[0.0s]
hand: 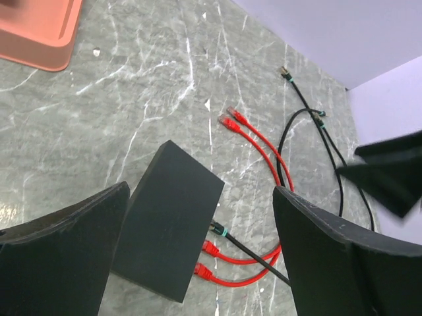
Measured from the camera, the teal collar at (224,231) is 34.6 centimetres away.
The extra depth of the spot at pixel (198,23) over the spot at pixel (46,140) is 21.0 centimetres.
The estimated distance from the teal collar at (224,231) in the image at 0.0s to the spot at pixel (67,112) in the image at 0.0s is 23.9 centimetres.
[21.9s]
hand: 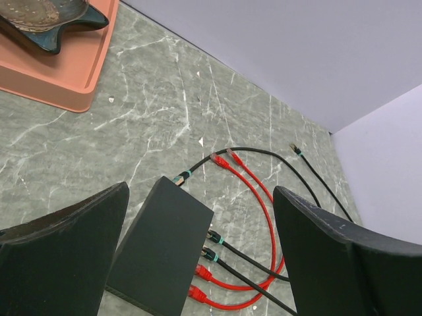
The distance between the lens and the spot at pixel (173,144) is 44.7 centimetres.
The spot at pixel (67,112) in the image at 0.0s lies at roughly 27.8 centimetres from the camera.
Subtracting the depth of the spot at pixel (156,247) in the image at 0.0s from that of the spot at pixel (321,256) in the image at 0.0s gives -18.8 centimetres.
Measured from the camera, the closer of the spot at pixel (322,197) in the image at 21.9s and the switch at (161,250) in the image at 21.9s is the switch at (161,250) in the image at 21.9s.
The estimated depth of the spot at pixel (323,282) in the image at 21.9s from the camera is 8.2 centimetres.
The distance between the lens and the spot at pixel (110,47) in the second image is 46.2 centimetres.
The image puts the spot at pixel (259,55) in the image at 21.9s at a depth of 69.3 centimetres.
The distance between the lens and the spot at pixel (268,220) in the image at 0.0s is 42.9 centimetres.
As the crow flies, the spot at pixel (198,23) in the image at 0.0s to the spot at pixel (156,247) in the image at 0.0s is 39.5 centimetres.
